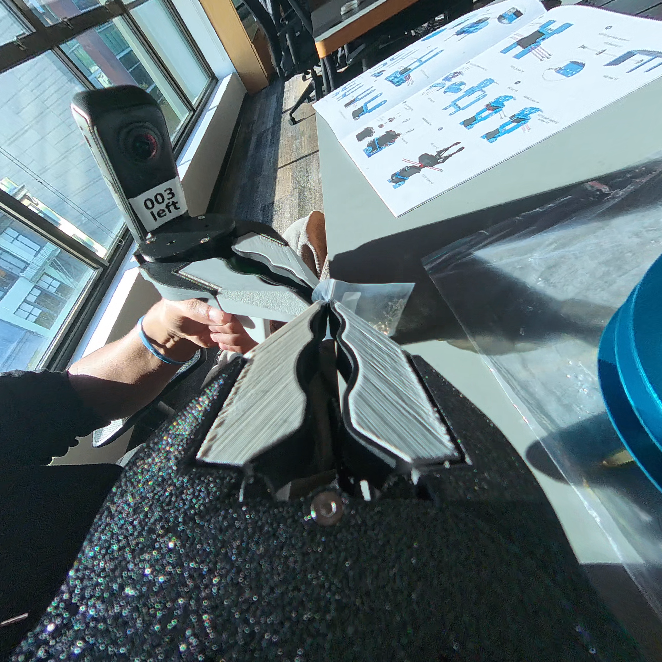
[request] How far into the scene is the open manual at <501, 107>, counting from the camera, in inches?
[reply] 11.1 in
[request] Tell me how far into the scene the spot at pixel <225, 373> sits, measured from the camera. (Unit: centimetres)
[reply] 8.8 cm
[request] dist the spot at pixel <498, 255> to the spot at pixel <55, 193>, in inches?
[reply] 88.5 in
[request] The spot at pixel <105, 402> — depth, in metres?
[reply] 0.351 m
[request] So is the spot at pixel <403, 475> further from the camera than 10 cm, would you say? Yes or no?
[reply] No
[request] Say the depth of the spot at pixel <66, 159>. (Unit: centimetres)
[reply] 165.8 cm
